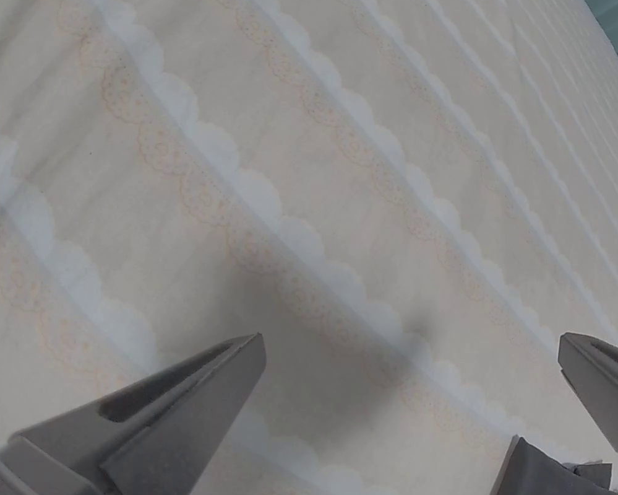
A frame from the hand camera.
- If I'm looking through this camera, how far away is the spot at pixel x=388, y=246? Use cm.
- It's roughly 16.8cm from the lens.
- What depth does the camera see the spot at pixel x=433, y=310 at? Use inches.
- The spot at pixel x=433, y=310 sits about 6.8in away.
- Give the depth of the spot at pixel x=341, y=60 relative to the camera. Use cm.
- It's roughly 17.0cm from the lens.
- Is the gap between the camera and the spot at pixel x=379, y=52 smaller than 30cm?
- yep
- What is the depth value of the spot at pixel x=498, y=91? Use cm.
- 22.7cm, roughly.
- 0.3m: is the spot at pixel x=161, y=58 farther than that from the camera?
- nope
